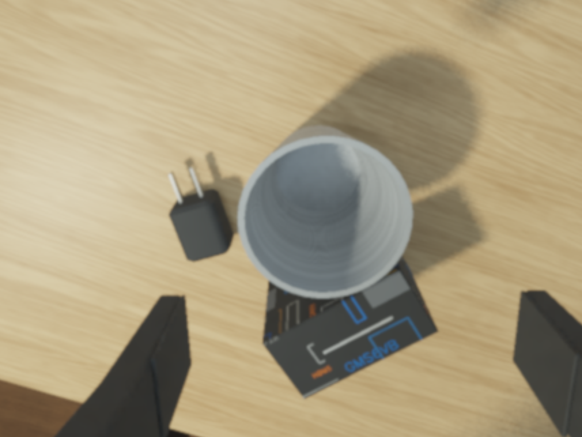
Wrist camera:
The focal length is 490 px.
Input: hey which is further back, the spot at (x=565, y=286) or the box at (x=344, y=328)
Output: The spot at (x=565, y=286).
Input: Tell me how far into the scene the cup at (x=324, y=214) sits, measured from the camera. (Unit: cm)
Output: About 29.7 cm.
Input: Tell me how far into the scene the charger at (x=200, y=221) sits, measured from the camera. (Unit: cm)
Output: About 28.0 cm.
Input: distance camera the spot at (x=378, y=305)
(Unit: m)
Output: About 0.250 m.
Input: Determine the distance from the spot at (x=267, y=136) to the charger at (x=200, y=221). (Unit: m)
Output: About 0.062 m.
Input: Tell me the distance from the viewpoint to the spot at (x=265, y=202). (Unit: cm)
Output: About 26.3 cm.
